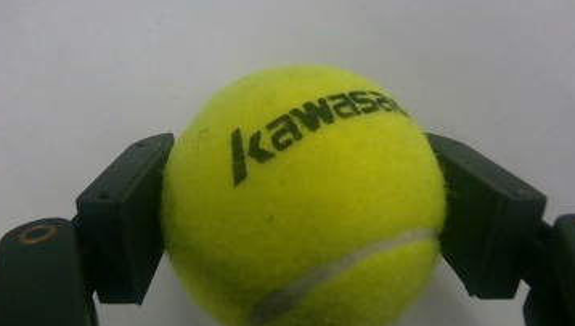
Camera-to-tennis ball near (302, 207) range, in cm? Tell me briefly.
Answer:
Roughly 6.2 centimetres.
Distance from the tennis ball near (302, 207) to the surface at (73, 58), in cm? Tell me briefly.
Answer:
~12.9 centimetres
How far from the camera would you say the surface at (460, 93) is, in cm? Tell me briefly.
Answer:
Somewhere near 12.9 centimetres.
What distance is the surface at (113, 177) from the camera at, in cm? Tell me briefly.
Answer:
7.6 centimetres or so.
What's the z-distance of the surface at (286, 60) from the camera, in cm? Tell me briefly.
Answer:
Roughly 13.4 centimetres.
